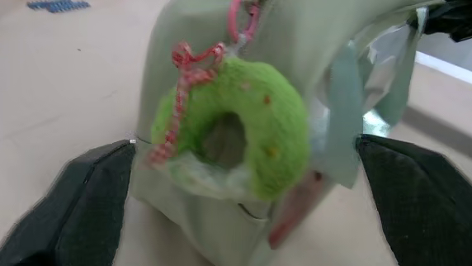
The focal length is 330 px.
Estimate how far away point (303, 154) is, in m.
0.103
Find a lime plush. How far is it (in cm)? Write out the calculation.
Location: (249, 89)
Edges: (190, 91), (308, 155)
Apparent size = √((308 − 190)² + (155 − 91)²) = 134 px
Real size ≈ 4.6 cm
Depth = focal length × real size ÷ apparent size = 330 × 4.6 ÷ 134 = 11.3 cm
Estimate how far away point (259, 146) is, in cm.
10.4
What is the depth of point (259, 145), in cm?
10.4
